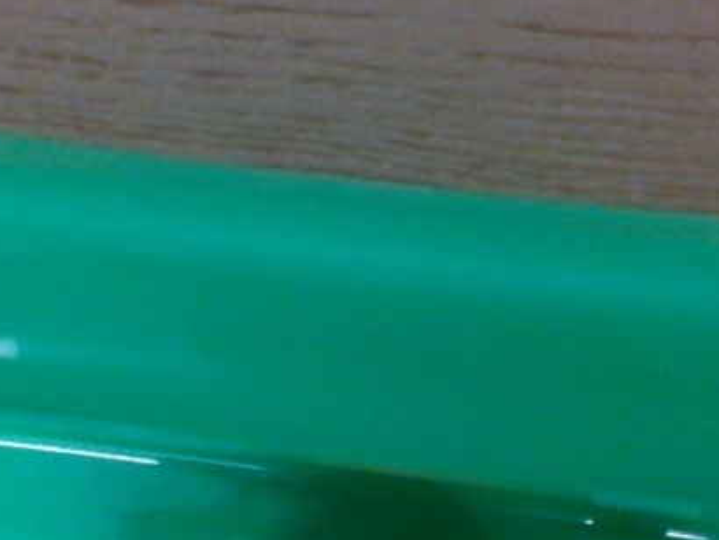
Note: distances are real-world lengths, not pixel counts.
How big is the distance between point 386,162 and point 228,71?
3.0 cm

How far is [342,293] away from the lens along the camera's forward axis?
0.173 metres

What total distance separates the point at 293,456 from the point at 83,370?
3.7 centimetres

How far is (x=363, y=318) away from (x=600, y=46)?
58 millimetres

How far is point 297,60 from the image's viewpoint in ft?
0.589

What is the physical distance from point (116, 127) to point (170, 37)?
0.68 inches

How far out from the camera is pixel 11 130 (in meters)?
0.183

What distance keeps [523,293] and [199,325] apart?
2.08 inches

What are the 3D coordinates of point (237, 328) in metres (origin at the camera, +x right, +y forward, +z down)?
(-0.020, 0.174, 0.010)

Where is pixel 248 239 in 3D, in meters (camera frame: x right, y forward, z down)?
(-0.018, 0.174, -0.005)

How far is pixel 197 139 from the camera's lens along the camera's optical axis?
18.1 centimetres

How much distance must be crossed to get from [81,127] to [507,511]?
95mm

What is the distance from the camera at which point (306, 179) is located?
0.179 m

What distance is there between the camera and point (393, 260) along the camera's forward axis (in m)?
0.173

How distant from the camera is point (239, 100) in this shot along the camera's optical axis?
180 mm

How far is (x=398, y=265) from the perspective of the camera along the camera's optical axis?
0.173m

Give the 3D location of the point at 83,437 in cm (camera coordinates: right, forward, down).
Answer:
(-4.5, 17.2, 2.7)

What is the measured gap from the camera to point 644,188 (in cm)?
17.5
